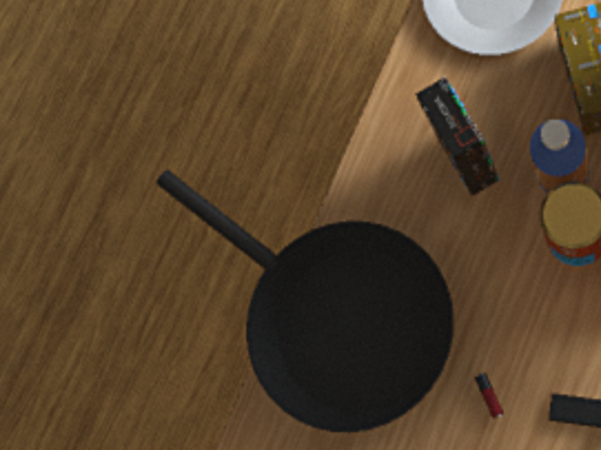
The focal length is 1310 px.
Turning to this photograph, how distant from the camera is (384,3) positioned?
2.47 metres

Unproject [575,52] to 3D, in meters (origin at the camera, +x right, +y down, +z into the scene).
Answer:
(0.313, -0.197, 1.464)

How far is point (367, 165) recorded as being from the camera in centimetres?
158.3

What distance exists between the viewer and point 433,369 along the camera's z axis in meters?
1.48

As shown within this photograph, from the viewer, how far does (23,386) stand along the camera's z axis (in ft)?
8.10

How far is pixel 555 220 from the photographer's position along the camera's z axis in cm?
140.1

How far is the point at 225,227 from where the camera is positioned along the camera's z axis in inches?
60.94

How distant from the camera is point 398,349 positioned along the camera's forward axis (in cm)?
152.1

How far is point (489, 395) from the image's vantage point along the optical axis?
4.835 ft

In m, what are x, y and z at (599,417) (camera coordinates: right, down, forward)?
(0.330, 0.214, 1.441)

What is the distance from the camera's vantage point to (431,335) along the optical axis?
151.5 centimetres
